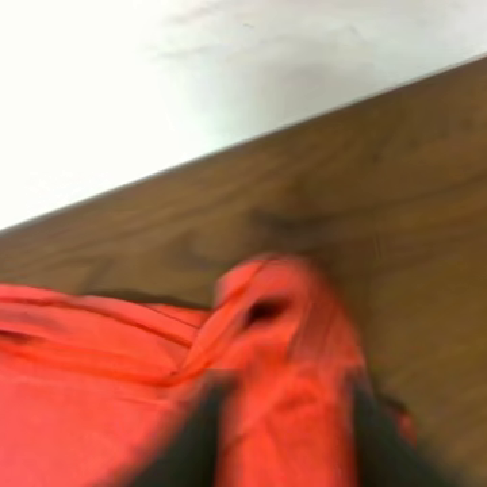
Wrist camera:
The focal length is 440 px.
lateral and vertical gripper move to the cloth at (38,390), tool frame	20.4 centimetres left, 19.1 centimetres down
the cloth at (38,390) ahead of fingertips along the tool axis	20.4 centimetres
